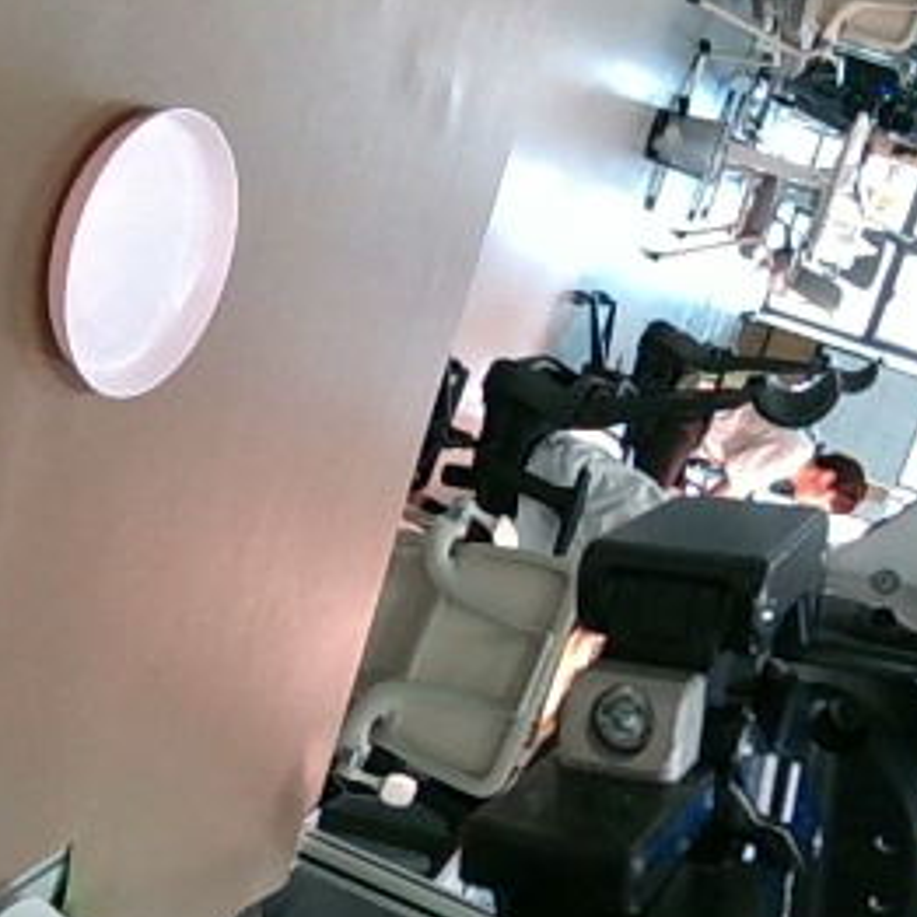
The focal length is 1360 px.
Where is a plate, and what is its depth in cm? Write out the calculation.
Position in the image: (148, 218)
Opposite edges: (106, 394), (177, 109)
Apparent size = sqrt((177 - 106)^2 + (394 - 109)^2) = 294 px
Real size: about 18.4 cm
Distance from the camera = focal length * real size / apparent size = 1360 * 18.4 / 294 = 85.1 cm
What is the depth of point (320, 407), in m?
1.242
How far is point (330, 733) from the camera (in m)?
1.652
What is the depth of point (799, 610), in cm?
26.4
